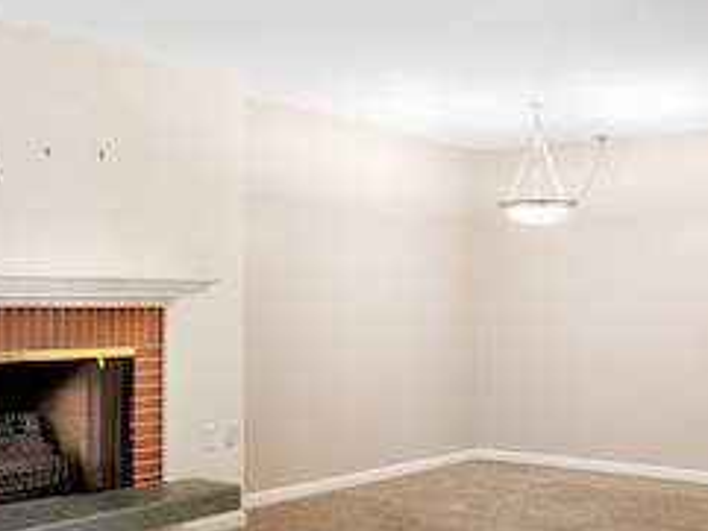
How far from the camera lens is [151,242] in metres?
5.14

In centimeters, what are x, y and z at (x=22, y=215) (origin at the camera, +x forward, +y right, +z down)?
(456, -145, -21)

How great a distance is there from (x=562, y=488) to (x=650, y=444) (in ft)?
2.94

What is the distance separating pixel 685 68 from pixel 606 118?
1.38m

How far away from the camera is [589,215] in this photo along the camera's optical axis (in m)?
7.55

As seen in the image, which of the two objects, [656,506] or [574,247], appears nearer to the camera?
[656,506]

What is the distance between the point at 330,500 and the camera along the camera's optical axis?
6.25 m

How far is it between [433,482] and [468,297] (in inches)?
65.5

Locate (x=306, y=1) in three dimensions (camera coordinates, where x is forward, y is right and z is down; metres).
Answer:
(4.21, -0.19, -1.04)

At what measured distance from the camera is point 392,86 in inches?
227

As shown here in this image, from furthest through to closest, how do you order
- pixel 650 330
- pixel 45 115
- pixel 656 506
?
1. pixel 650 330
2. pixel 656 506
3. pixel 45 115

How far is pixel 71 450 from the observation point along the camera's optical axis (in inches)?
194

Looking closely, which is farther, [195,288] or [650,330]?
[650,330]

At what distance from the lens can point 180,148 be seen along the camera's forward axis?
5.31m

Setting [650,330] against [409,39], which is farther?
[650,330]

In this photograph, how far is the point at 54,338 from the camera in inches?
183

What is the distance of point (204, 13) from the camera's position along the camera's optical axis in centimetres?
437

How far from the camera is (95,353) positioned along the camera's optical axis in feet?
15.9

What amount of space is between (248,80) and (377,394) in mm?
2394

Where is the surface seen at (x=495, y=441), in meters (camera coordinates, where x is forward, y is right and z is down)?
(7.94, 1.06, 1.34)

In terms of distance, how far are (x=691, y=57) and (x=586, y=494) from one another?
2793 mm

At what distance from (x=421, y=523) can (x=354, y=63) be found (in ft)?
8.04

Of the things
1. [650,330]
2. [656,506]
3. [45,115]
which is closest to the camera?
[45,115]
